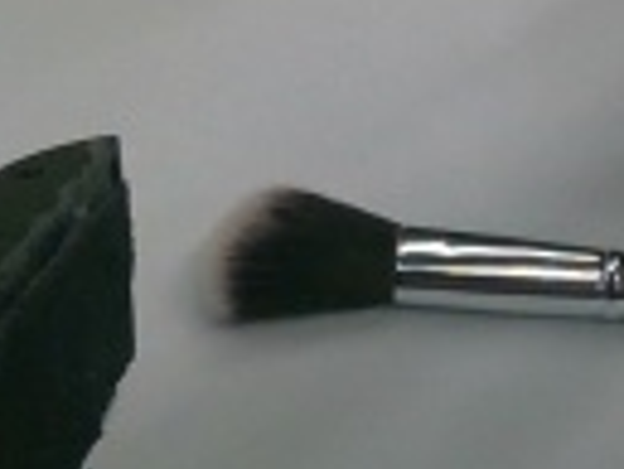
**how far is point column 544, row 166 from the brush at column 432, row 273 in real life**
4.1 cm.

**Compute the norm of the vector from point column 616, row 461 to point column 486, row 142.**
7.2 cm.

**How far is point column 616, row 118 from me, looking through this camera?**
22.1 cm.

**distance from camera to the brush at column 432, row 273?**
19.0 cm.

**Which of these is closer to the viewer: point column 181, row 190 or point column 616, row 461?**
Point column 616, row 461.

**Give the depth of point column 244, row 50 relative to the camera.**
23.6 cm.

